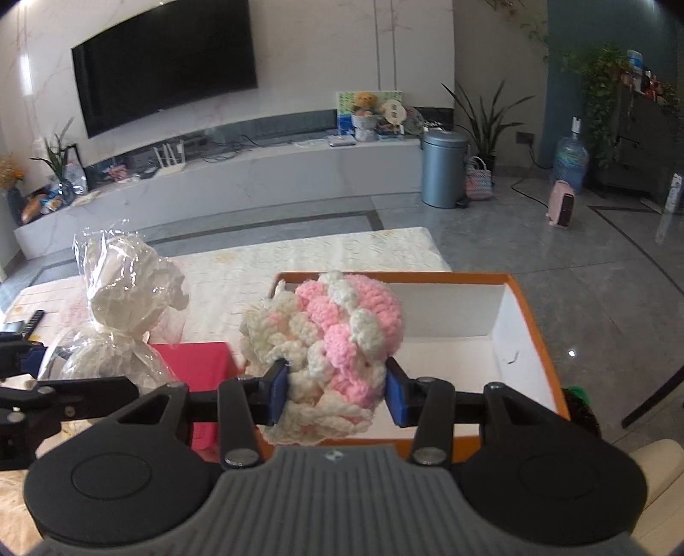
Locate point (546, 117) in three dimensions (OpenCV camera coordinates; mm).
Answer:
(1504, -1266, 1715)

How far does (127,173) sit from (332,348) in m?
2.30

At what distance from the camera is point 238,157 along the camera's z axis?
163.1 centimetres

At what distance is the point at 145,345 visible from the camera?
0.14m

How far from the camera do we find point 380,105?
1642 millimetres

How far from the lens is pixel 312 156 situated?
1.62 m

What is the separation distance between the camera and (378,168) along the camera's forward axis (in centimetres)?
169.0

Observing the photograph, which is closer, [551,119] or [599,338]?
[599,338]

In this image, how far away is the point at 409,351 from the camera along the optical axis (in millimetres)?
415

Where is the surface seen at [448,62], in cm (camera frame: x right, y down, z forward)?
(66.7, -139.8, 150.7)

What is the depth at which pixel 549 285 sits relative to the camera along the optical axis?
1.11 m

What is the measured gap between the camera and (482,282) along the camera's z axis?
359 millimetres

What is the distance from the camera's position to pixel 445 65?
152.1 cm

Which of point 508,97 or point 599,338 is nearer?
point 599,338

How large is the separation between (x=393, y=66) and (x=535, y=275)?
139.9cm

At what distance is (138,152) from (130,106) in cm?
35.2

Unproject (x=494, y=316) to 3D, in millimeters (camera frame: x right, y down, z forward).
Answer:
(206, 34, 389)

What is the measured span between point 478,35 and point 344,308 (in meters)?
2.20

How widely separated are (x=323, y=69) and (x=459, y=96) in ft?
2.81

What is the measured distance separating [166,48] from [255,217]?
3.866 feet

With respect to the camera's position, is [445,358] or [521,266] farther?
[521,266]

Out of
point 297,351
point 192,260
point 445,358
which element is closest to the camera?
point 297,351

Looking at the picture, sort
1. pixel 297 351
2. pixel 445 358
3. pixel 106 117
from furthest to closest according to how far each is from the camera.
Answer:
pixel 106 117 > pixel 445 358 > pixel 297 351
